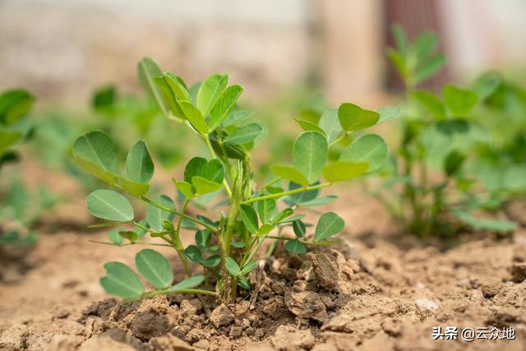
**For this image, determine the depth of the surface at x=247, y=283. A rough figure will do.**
54 cm

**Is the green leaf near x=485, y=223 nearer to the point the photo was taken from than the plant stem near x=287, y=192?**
no

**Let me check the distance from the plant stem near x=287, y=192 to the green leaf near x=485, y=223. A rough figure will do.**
23 cm

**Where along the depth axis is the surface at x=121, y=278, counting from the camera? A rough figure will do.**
49 cm

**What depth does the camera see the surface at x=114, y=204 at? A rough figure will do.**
52 cm

